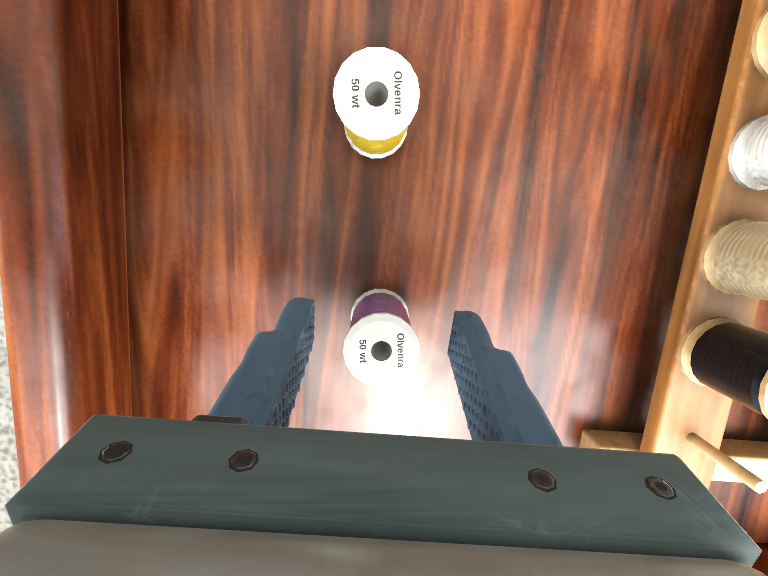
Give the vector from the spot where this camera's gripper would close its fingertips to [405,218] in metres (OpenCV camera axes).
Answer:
(0.011, -0.049, 0.027)

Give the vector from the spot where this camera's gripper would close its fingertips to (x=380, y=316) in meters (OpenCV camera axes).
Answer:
(-0.001, -0.005, -0.016)

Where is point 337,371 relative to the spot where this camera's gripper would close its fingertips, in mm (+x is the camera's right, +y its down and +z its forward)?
(-23, 27, 41)

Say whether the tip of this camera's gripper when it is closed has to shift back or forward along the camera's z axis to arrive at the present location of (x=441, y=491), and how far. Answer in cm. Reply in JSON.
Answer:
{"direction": "back", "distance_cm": 9.9}

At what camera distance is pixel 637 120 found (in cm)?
18.4

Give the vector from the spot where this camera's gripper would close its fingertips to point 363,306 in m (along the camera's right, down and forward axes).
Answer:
(-0.008, -0.008, 0.009)

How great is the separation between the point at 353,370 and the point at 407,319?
3.2 centimetres

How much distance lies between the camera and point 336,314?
0.198 metres

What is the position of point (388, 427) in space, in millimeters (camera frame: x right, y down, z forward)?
(2, 74, 211)

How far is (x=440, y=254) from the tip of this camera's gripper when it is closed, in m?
0.052

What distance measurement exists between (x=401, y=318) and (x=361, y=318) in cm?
1.5

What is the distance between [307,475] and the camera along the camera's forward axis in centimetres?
6.5

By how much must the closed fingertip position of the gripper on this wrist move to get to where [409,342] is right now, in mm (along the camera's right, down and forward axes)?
(10, 5, -14)

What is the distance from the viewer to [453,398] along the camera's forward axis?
0.684ft

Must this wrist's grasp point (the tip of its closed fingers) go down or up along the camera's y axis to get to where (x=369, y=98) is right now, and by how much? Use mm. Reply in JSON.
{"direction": "up", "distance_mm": 86}

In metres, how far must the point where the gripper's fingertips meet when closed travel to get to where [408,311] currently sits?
0.038

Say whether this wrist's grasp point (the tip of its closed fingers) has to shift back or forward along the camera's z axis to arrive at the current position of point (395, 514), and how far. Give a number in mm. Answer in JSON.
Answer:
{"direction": "back", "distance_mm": 104}

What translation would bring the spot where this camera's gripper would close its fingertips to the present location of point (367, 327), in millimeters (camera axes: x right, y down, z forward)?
(-6, -1, -15)

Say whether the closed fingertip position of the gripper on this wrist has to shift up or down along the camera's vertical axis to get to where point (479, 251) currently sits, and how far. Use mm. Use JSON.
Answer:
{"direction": "up", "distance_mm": 33}

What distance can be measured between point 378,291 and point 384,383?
54 millimetres
